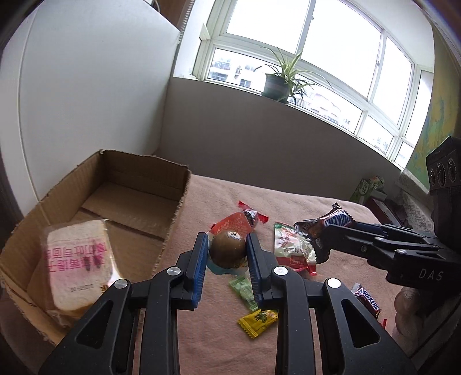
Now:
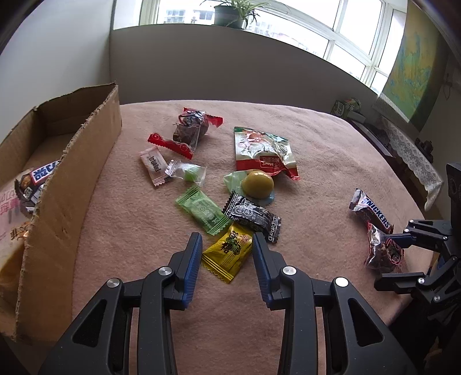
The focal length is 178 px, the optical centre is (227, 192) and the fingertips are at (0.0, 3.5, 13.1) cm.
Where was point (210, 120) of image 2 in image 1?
[259, 217]
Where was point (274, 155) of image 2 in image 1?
[301, 255]
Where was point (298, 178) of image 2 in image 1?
[315, 273]
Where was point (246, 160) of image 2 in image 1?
[281, 257]
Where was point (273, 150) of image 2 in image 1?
[301, 250]
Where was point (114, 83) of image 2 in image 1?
[186, 166]
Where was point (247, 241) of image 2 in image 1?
[271, 316]
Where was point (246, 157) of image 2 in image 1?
[281, 255]
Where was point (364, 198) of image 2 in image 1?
[360, 289]
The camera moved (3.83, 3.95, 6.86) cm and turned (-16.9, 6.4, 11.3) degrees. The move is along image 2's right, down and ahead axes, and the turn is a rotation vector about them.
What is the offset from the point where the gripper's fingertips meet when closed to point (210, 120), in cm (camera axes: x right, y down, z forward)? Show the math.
Match in image 1: (259, 217)
Lens distortion: too large to triangulate
Depth by eye ~ 21.2 cm
Right of the camera ~ -2.1 cm
Down from the camera ~ -9.1 cm
From the fingertips = (right, down, depth) - fingertips = (-2.1, -9.1, 21.2) - (0.0, 3.5, 13.1) = (-2.1, -12.6, 8.1) cm
If I closed now, would that point be between the fingertips? no
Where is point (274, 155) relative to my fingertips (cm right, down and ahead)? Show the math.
Match in image 1: (301, 255)
Lens distortion: too large to triangulate
Depth by eye ~ 18.7 cm
Right of the camera ~ 5.1 cm
Down from the camera ~ -4.0 cm
From the fingertips = (right, down, depth) - fingertips = (5.1, -4.0, 18.7) - (0.0, 3.5, 13.1) = (5.1, -7.5, 5.6) cm
If I closed now, would that point be between the fingertips? no
